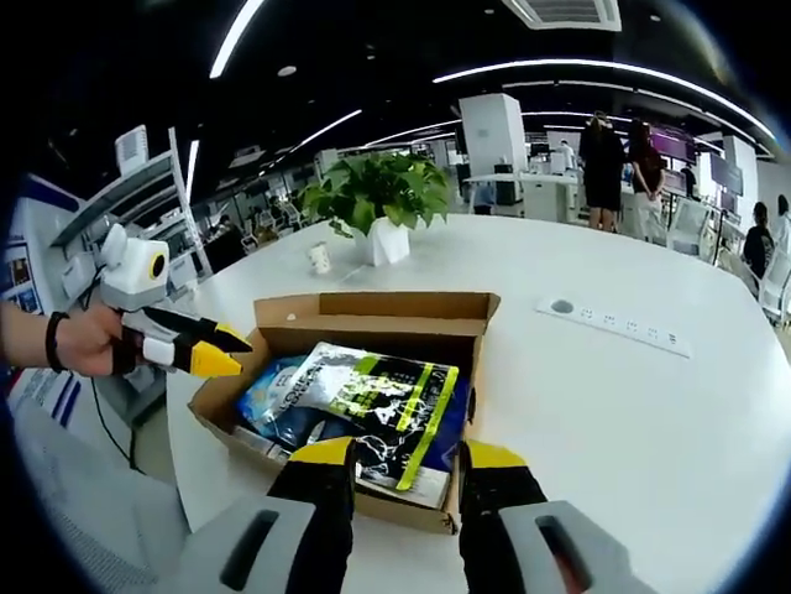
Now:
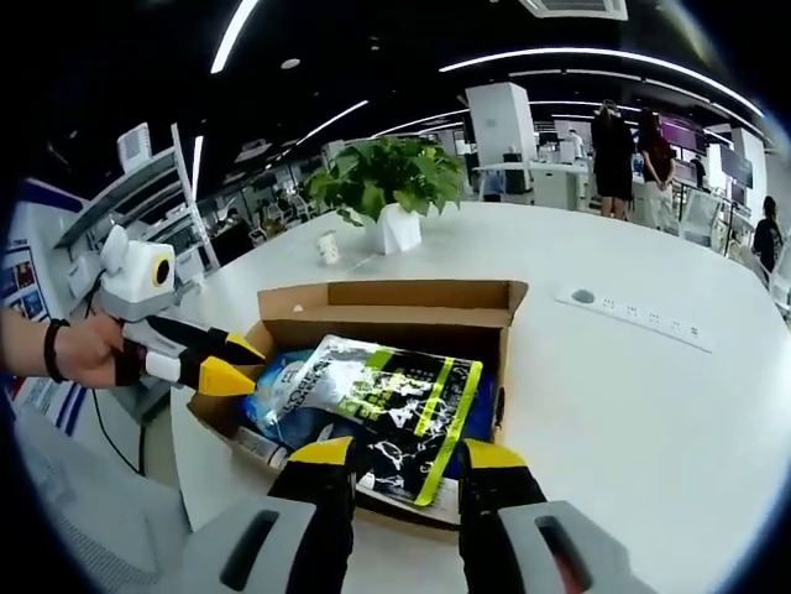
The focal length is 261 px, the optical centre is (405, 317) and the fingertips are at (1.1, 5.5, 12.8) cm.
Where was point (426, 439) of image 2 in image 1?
[407, 434]
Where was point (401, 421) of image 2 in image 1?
[385, 418]
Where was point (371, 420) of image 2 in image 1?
[359, 417]
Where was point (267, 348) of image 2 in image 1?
[262, 354]
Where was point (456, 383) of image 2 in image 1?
[435, 385]
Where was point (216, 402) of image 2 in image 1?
[216, 405]
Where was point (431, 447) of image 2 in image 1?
[411, 440]
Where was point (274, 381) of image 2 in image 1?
[269, 385]
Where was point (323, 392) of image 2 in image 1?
[315, 394]
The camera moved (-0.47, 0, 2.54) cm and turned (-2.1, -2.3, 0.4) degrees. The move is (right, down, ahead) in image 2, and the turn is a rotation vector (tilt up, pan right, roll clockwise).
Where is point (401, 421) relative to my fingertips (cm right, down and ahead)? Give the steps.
In image 1: (385, 418)
Lens distortion: small
Without the rotation = (385, 418) rotated by (2.1, 2.3, -0.4) degrees = (396, 407)
Disparity in y = 407 - 421 = -14 px
Pixels from centre = 407 - 317 = 90 px
Depth = (focal length * move down - pixels from centre * move ahead) / disparity = (261 * 0 - 90 * 2.54) / (-14) = (0 - 228.6) / (-14) = -228.6 / (-14) = 16.3 cm
Right of the camera ≈ -0.3 cm
Down from the camera ≈ 6.9 cm
From the fingertips = (right, down, depth) - fingertips = (-0.3, 6.9, 16.3) - (1.1, 5.5, 12.8) = (-1.4, 1.4, 3.5) cm
Would the fingertips close on that exact spot? no
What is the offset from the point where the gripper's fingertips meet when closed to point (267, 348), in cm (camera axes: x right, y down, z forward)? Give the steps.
In image 1: (262, 354)
Lens distortion: too large to triangulate
Estimated depth ≈ 30.5 cm
Right of the camera ≈ -18.0 cm
Down from the camera ≈ 4.0 cm
From the fingertips = (right, down, depth) - fingertips = (-18.0, 4.0, 30.5) - (1.1, 5.5, 12.8) = (-19.1, -1.5, 17.7) cm
Would the fingertips close on that exact spot? no
